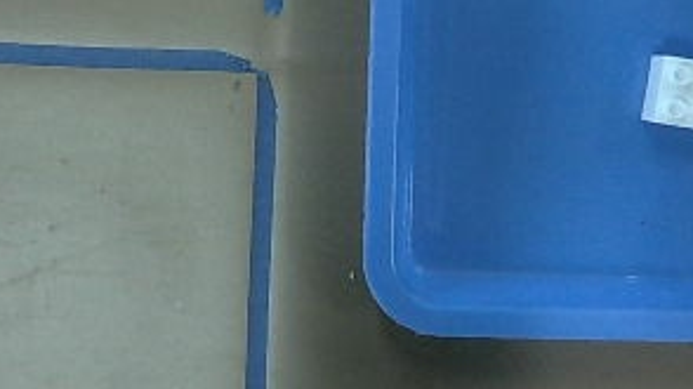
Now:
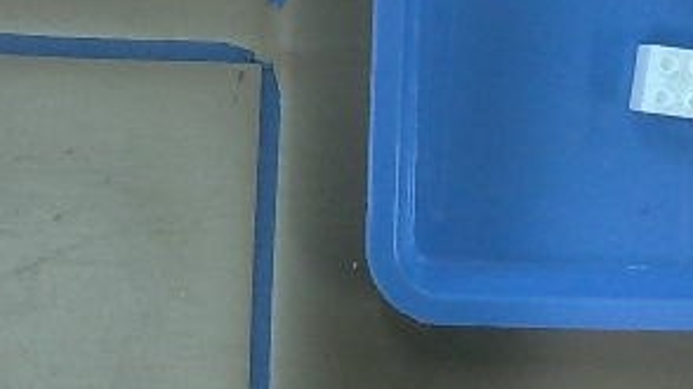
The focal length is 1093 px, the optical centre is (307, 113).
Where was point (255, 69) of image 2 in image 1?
[251, 78]
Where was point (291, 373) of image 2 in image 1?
[288, 385]
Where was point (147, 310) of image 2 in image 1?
[143, 321]
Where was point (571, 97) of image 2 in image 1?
[570, 107]
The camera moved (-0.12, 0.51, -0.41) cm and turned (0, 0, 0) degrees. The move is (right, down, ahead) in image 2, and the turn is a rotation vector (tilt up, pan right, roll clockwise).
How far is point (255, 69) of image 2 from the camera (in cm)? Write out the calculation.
Same point in image 1: (251, 78)
Lens distortion: small
Without the rotation = (251, 78) rotated by (0, 0, 0) degrees = (251, 78)
Parallax in y = 78 - 69 = 9 px, too small to triangulate
Depth ~ 53.5 cm
